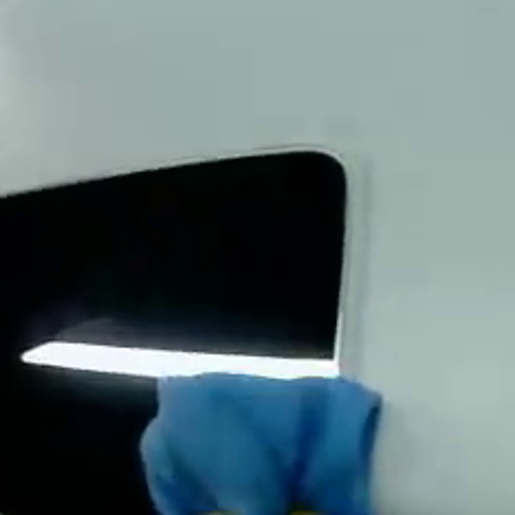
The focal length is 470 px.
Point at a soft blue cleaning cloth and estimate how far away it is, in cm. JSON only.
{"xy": [258, 450], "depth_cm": 10.6}
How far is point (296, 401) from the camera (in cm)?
11.4
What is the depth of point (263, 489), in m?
0.102
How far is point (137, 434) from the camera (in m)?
0.156
